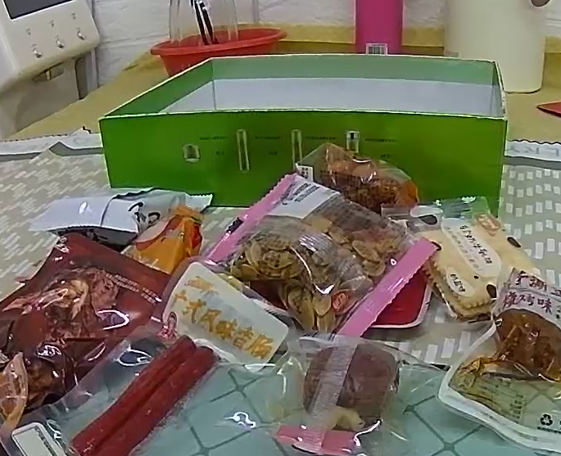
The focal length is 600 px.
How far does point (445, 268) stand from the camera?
29.1 centimetres

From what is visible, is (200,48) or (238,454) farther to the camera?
(200,48)

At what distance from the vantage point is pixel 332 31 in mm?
865

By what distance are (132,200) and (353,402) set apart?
0.219 m

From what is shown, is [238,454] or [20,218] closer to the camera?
[238,454]

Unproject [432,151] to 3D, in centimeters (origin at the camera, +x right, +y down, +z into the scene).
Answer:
(9.1, -4.9, 36.6)

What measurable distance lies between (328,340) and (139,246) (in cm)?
14.5

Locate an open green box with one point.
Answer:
(300, 145)

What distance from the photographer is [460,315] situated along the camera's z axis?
0.914 feet

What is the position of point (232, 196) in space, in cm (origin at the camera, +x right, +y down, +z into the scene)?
(-3.3, -2.2, 42.1)

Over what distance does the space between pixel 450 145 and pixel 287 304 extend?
6.12 inches

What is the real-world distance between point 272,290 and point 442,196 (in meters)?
0.149

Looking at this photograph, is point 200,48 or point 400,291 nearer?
point 400,291

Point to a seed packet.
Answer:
(315, 255)

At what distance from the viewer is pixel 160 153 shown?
421 millimetres

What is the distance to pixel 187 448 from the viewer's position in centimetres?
22.4

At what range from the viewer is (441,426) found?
21.7 cm

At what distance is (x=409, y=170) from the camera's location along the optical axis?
1.235 ft

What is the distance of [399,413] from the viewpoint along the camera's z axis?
22.7 cm
